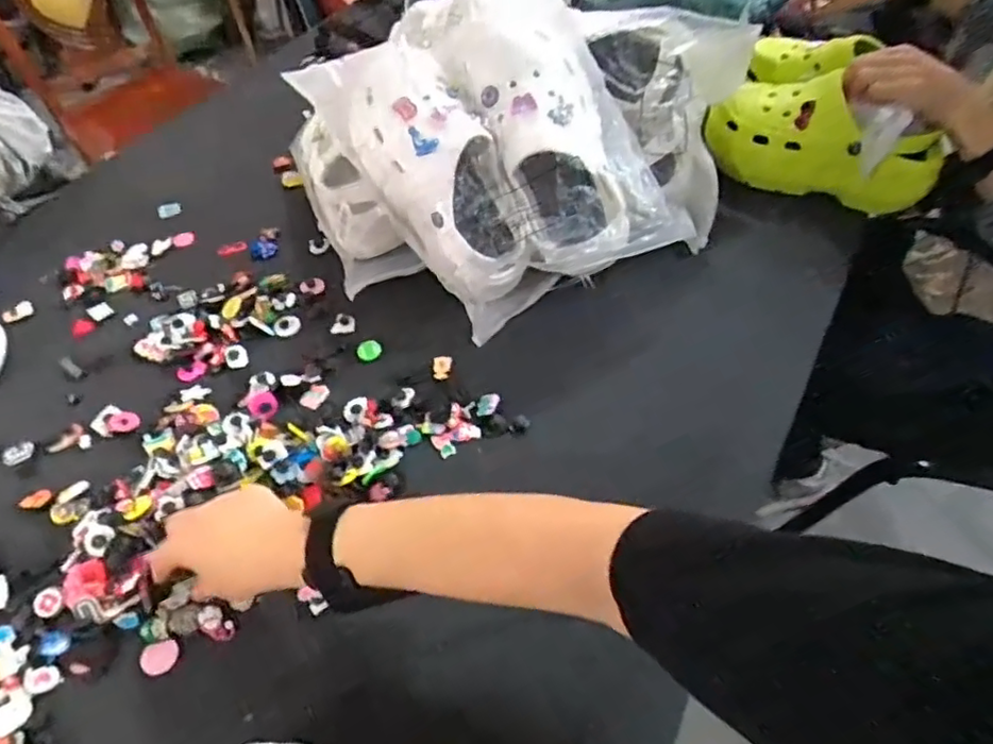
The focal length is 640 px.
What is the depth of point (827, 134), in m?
0.70
